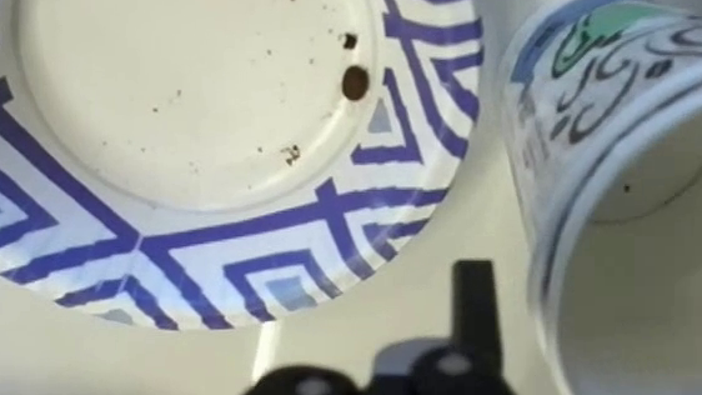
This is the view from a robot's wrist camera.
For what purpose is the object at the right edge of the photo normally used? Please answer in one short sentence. It is a cup, which is normally used for holding a drink.
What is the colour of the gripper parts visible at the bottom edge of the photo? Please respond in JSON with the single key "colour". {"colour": "black"}
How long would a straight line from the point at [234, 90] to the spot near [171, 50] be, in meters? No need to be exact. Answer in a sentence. Between the point at [234, 90] and the spot near [171, 50], the distance is 0.02 m.
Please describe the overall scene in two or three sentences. A used plate with a geometric pattern around its rim lies on a pale surface, with dark crumbs scattered across its centre. To the right is a decorated cup whose open end faces the camera, with a small dark speck visible inside. Part of a gripper appears at the bottom edge of the view.
